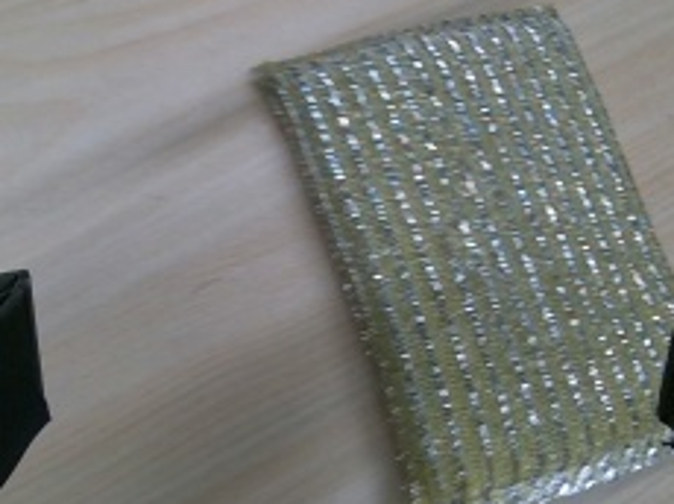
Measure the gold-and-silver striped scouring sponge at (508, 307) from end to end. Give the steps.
Real size ~ 13.6 cm
Edge pixels: (415, 30), (572, 494)
Size in the image = sqrt((572 - 415)**2 + (494 - 30)**2) = 490 px
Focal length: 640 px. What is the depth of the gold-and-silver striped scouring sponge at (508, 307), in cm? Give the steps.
Distance = focal length * real size / size in the image = 640 * 13.6 / 490 = 17.8 cm
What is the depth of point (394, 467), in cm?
16.0
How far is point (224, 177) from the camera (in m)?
0.17
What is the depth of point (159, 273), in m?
0.16
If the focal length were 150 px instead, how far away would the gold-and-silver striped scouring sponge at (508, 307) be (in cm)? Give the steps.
Distance = focal length * real size / size in the image = 150 * 13.6 / 490 = 4.2 cm
